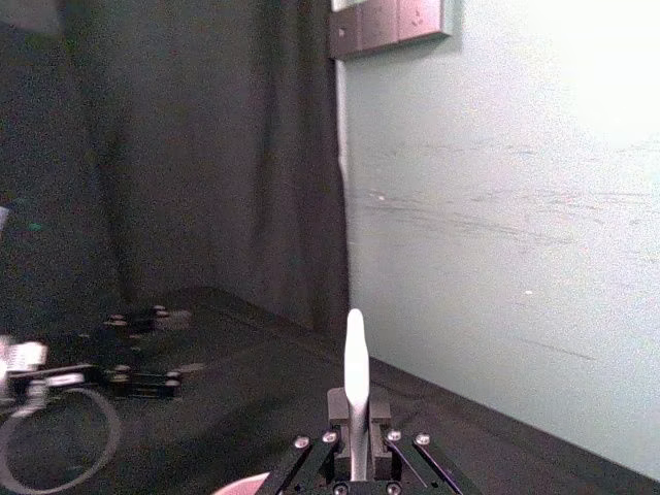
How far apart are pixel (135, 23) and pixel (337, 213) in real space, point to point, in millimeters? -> 524 millimeters
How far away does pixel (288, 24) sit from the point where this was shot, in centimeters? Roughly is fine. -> 82 centimeters
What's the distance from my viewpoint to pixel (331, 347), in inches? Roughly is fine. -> 24 inches
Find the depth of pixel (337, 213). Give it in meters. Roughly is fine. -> 0.92 meters
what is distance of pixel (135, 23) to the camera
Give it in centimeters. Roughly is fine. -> 70 centimeters
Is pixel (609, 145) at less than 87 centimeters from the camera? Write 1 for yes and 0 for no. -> 1
